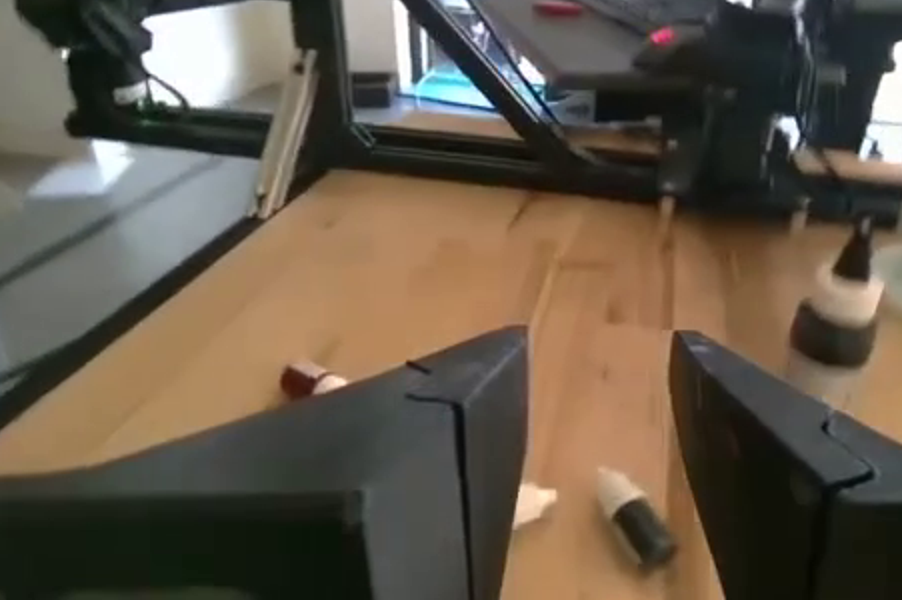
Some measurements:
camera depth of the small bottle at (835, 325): 277 mm
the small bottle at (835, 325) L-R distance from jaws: 113 mm right
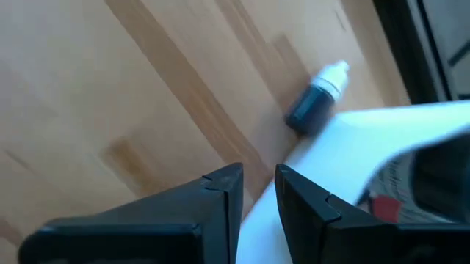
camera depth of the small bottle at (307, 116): 129 mm
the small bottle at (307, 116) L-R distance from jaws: 26 mm right
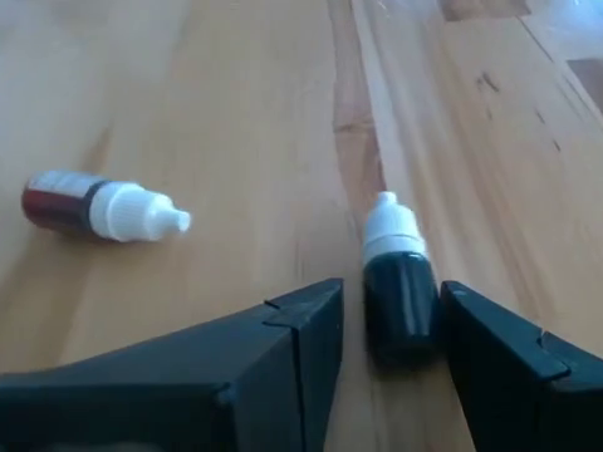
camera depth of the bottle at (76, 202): 119 mm
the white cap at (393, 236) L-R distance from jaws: 1 mm left
